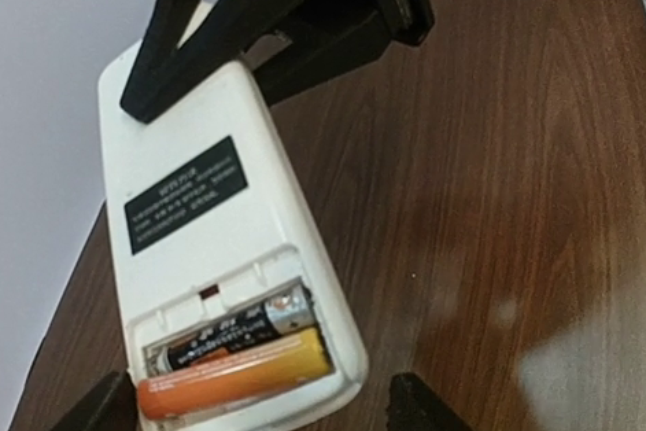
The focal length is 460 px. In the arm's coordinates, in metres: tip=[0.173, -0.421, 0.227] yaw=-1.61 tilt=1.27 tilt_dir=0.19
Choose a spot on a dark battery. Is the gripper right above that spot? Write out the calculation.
Dark battery: at (283, 315)
Spot straight below the gripper: (262, 397)
Offset right in the picture ~ 0.015 m
Offset up in the picture ~ 0.013 m
Picture right, in the arm's axes = (cos(yaw), sin(yaw)) = (cos(-1.61), sin(-1.61)) = (-0.039, -0.999)
Picture up, in the arm's axes = (-sin(yaw), cos(yaw)) = (0.999, -0.039)
Move = offset right * picture right + offset up * picture up = 0.015 * (-0.039, -0.999) + 0.013 * (0.999, -0.039) = (0.012, -0.015) m
Target = tip + move = (0.173, -0.421) + (0.012, -0.015) = (0.185, -0.436) m
Length of the move = sqrt(0.012**2 + (-0.015)**2) = 0.019 m
Lined up (within 0.02 m)? 0.019 < 0.02, so yes
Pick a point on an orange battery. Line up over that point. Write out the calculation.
Orange battery: at (274, 367)
Spot straight below the gripper: (262, 397)
Offset right in the picture ~ 0.012 m
Offset up in the picture ~ 0.001 m
Picture right, in the arm's axes = (cos(yaw), sin(yaw)) = (cos(-1.61), sin(-1.61)) = (-0.039, -0.999)
Picture up, in the arm's axes = (-sin(yaw), cos(yaw)) = (0.999, -0.039)
Move = offset right * picture right + offset up * picture up = 0.012 * (-0.039, -0.999) + 0.001 * (0.999, -0.039) = (0.001, -0.012) m
Target = tip + move = (0.173, -0.421) + (0.001, -0.012) = (0.174, -0.433) m
Length of the move = sqrt(0.001**2 + (-0.012)**2) = 0.012 m
Lined up to begin with (within 0.02 m)? 0.012 < 0.02, so yes
